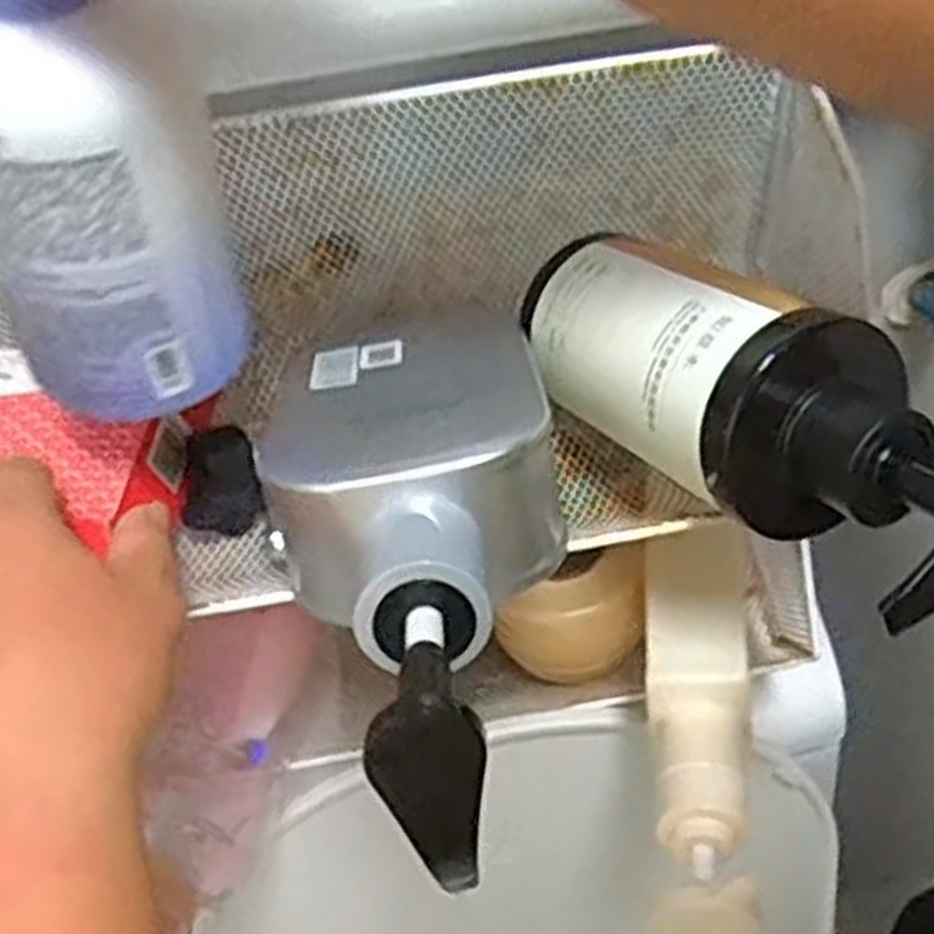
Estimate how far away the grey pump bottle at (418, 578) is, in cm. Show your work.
Endpoints: (326, 340), (464, 891)
True size ≈ 17.2 cm
Size in the image = √((464 − 326)² + (891 − 340)²) = 568 px
Focal length ≈ 1090 px
Depth = focal length × true size / size in the image = 1090 × 17.2 / 568 = 33.0 cm
